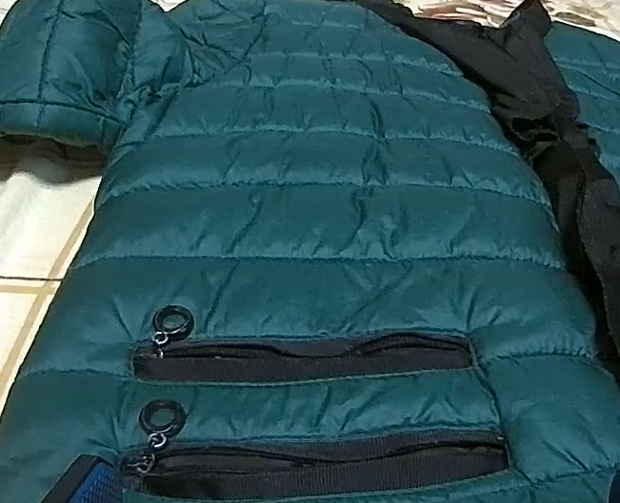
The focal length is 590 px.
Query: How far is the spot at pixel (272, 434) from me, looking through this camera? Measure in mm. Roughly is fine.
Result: 153 mm or so.
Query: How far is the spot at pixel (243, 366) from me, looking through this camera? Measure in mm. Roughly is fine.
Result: 171 mm or so.
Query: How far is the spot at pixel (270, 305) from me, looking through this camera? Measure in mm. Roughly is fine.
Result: 190 mm or so.
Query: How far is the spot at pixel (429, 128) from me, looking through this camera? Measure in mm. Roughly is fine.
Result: 297 mm or so.
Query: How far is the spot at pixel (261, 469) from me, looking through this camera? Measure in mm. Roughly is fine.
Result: 144 mm or so.
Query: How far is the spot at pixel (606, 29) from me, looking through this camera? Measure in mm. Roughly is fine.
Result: 549 mm or so.
